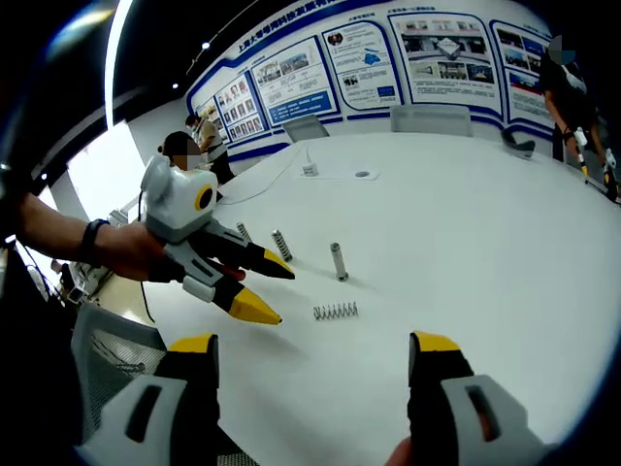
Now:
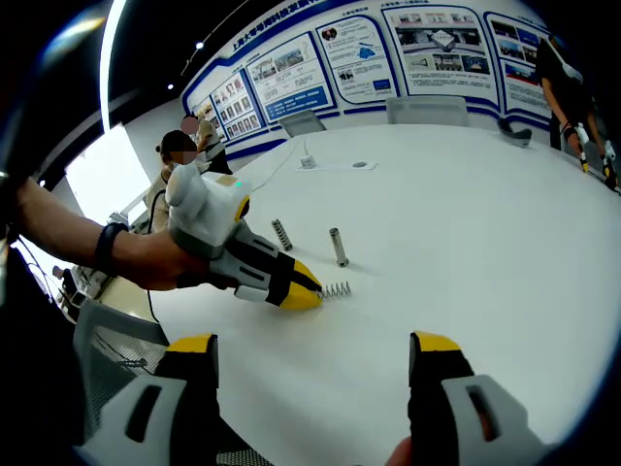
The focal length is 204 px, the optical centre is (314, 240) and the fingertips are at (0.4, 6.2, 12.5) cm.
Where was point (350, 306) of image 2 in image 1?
[350, 320]
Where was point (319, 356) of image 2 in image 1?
[319, 367]
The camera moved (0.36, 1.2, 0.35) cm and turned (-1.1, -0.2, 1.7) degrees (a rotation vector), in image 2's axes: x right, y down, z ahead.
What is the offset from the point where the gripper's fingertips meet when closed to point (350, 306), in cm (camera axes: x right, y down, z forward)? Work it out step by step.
Match in image 1: (350, 320)
Lens distortion: small
Without the rotation = (350, 320) rotated by (1.1, 0.2, -1.7) degrees = (353, 314)
Shift in y = 314 - 306 = 8 px, too small to triangulate
Depth ≈ 22.5 cm
Right of the camera ≈ 4.2 cm
Down from the camera ≈ 7.6 cm
From the fingertips = (right, down, depth) - fingertips = (4.2, 7.6, 22.5) - (0.4, 6.2, 12.5) = (3.8, 1.4, 10.0) cm
Between the fingers? no
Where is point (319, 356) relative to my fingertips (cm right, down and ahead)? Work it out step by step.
Match in image 1: (319, 367)
Lens distortion: too large to triangulate
Depth ≈ 18.7 cm
Right of the camera ≈ 0.5 cm
Down from the camera ≈ 12.0 cm
From the fingertips = (right, down, depth) - fingertips = (0.5, 12.0, 18.7) - (0.4, 6.2, 12.5) = (0.1, 5.8, 6.2) cm
Between the fingers? no
